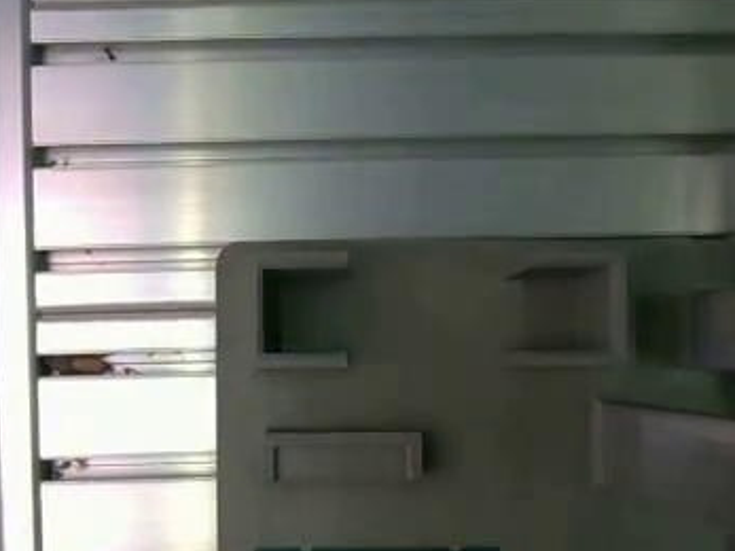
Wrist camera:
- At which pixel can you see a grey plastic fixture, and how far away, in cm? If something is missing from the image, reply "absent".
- x=500, y=397, 32cm
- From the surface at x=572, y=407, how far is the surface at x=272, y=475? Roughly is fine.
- Around 12cm, point to point.
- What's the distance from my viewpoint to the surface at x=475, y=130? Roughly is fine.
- Depth: 33cm.
